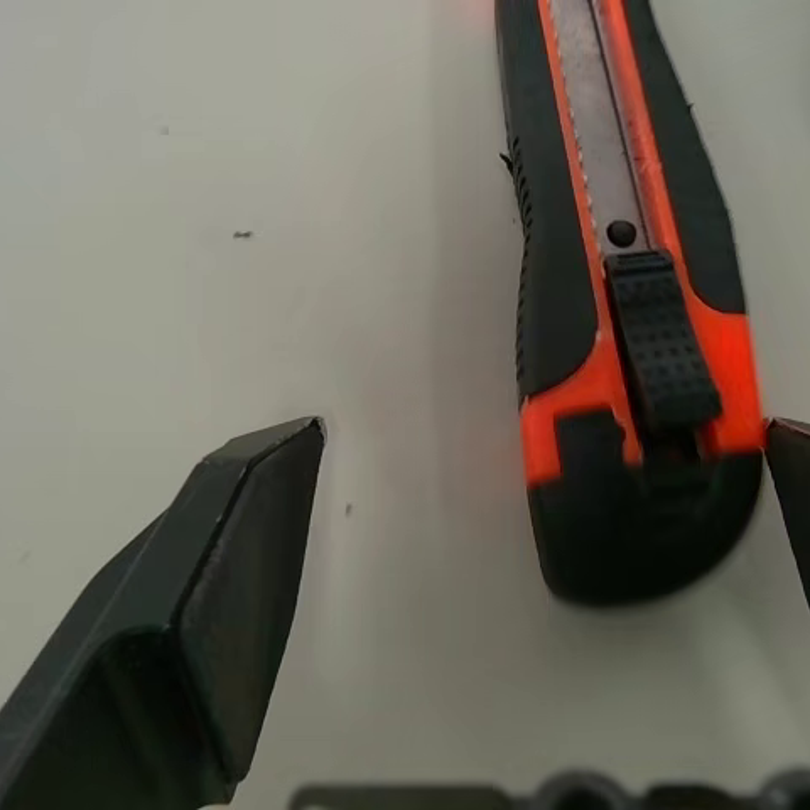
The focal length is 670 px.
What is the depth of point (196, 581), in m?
0.06
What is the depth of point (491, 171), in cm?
12.8
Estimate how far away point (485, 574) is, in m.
0.11
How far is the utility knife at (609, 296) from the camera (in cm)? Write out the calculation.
Physical size ≈ 3.5 cm
Endpoints: (518, 305), (740, 285)
Apparent size = √((740 - 518)² + (305 - 285)²) = 223 px
Distance = focal length · physical size / apparent size = 670 · 3.5 / 223 = 10.5 cm
